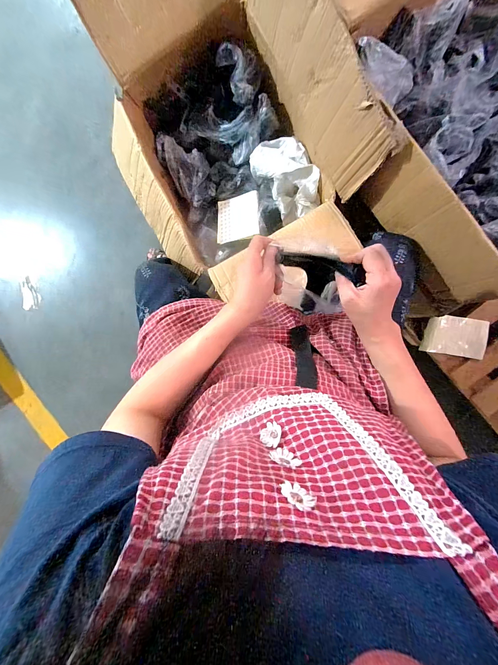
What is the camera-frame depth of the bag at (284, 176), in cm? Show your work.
Edge pixels: (265, 141), (308, 212)
Real size across the line of sight ≈ 21.7 cm
Apparent size = √((308 - 265)² + (212 - 141)²) = 83 px
Focal length ≈ 260 px
Distance from the camera = focal length × real size / apparent size = 260 × 21.7 / 83 = 68.0 cm
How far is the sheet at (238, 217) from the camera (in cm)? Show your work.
Edge pixels: (255, 190), (218, 244)
Real size across the line of sight ≈ 17.4 cm
Apparent size = √((255 - 218)² + (244 - 190)²) = 65 px
Distance from the camera = focal length × real size / apparent size = 260 × 17.4 / 65 = 69.6 cm
